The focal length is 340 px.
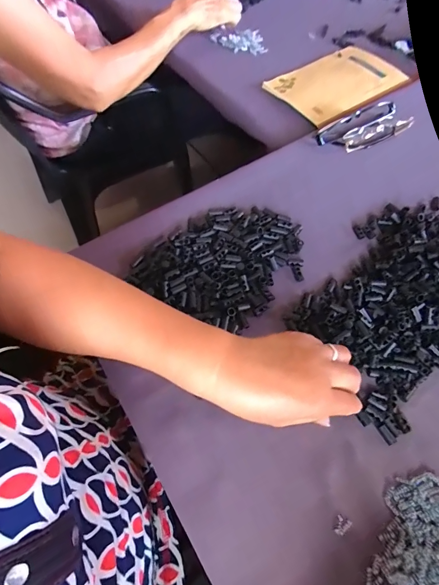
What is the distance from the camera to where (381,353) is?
0.35 meters

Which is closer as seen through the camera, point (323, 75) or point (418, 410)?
point (418, 410)

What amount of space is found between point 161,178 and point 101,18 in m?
0.40

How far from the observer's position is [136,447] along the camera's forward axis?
384 millimetres

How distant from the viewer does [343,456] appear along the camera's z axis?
1.028 feet

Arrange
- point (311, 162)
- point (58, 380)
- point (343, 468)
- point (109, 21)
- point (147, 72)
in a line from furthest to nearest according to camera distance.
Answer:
point (109, 21) → point (147, 72) → point (311, 162) → point (58, 380) → point (343, 468)

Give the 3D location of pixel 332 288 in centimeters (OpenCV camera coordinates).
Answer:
(12.8, -0.4, 38.9)

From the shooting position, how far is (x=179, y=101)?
2.285 ft

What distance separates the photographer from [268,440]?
0.31m

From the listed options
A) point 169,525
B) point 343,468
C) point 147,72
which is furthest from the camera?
point 147,72

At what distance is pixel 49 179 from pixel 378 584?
3.004 ft

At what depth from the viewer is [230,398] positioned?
274 millimetres

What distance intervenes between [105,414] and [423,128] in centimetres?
60.6

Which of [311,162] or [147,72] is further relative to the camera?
[147,72]

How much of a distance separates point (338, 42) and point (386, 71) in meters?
0.12

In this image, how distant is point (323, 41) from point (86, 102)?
0.47m

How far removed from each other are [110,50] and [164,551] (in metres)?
0.69

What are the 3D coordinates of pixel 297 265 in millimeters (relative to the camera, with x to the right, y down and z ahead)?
(92, -32, 403)

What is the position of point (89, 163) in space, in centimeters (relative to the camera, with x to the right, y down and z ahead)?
(-29.4, -29.3, 77.4)

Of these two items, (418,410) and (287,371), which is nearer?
(287,371)

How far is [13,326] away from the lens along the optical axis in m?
0.27

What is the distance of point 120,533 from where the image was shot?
0.878 ft

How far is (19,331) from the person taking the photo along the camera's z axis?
0.903 ft
